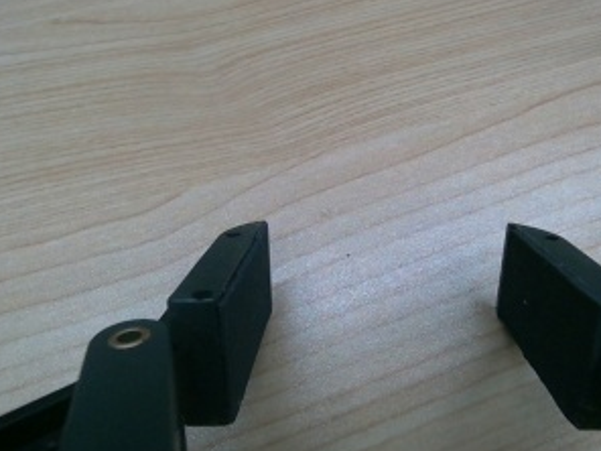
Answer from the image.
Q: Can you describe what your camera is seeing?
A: My black gripper fingers are held apart over a pale wood-grain surface, with no object between them.
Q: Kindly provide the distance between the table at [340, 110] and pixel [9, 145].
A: Approximately 0.103 m.
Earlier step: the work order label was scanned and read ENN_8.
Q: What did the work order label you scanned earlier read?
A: The work order label read ENN_8.
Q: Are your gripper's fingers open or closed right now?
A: They are open, with a clear gap between them.
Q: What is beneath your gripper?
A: A pale wood-grain surface
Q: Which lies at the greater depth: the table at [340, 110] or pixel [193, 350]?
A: The table at [340, 110].
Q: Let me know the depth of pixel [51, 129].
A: It's 0.146 m away.
